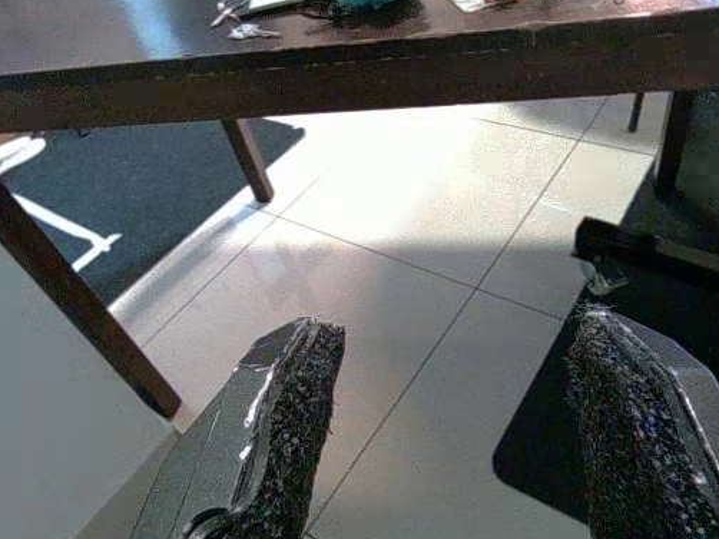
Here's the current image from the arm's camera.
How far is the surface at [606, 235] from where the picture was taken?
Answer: 37.6 inches
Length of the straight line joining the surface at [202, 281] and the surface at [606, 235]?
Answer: 32.2 inches
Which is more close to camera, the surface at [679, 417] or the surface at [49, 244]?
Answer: the surface at [679, 417]
